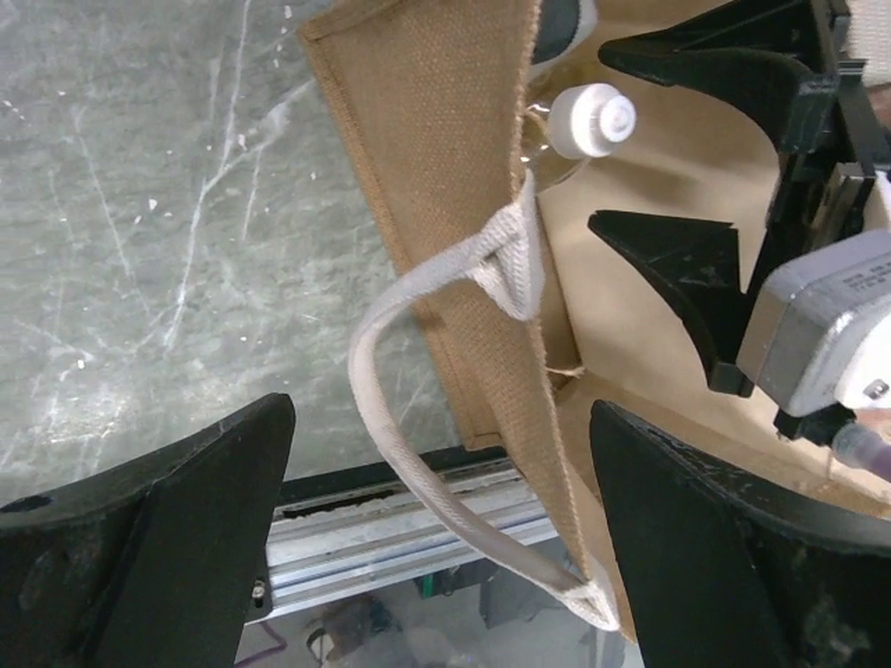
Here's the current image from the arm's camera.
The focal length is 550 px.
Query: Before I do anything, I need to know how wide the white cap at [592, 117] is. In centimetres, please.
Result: around 3.6 centimetres
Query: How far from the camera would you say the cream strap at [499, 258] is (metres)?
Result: around 0.159 metres
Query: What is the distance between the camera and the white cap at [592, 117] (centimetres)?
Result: around 22.7 centimetres
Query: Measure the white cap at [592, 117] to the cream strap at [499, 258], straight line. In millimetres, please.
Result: around 107 millimetres
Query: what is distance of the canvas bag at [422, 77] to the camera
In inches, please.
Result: around 8.3 inches
